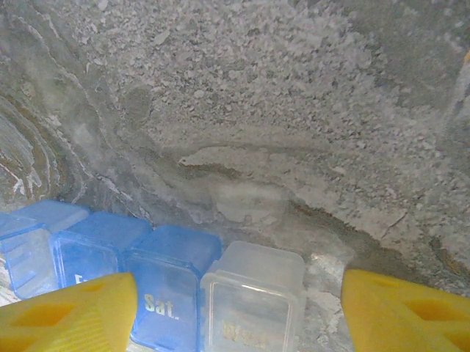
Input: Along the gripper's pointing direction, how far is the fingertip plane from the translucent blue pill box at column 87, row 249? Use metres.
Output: 0.007 m
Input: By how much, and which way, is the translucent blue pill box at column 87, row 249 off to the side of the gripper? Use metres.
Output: 0.051 m left
